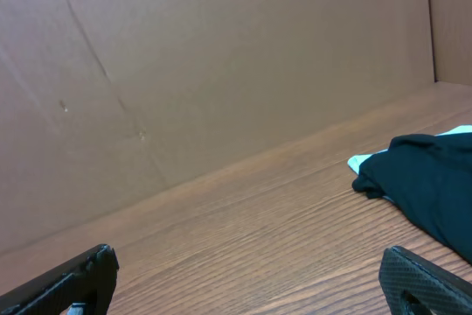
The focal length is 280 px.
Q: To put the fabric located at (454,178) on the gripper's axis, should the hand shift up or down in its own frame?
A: down
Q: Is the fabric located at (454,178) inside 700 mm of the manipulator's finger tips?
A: yep
